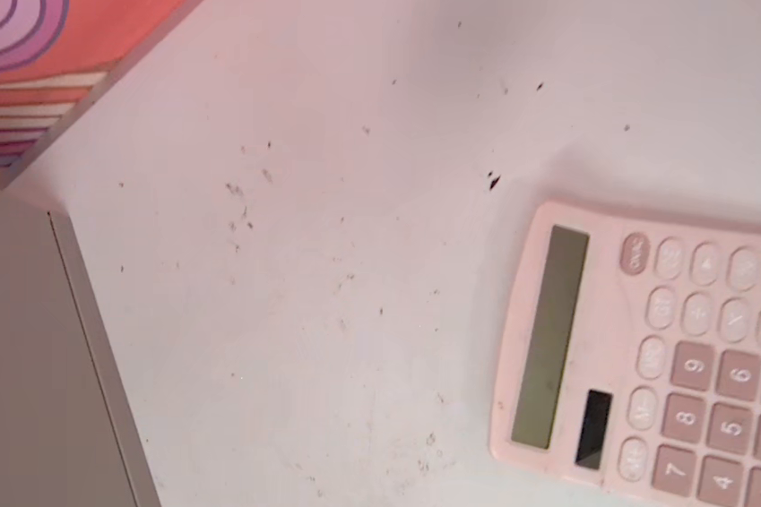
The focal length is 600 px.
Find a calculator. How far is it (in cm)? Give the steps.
Position in the image: (698, 340)
Edges: (668, 506), (722, 223)
Apparent size = √((722 − 668)² + (506 − 223)²) = 288 px
True size ≈ 12.0 cm
Distance from the camera = focal length × true size ÷ apparent size = 600 × 12.0 ÷ 288 = 25.0 cm
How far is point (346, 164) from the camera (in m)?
0.389
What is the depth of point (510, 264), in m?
0.330
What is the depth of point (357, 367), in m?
0.361
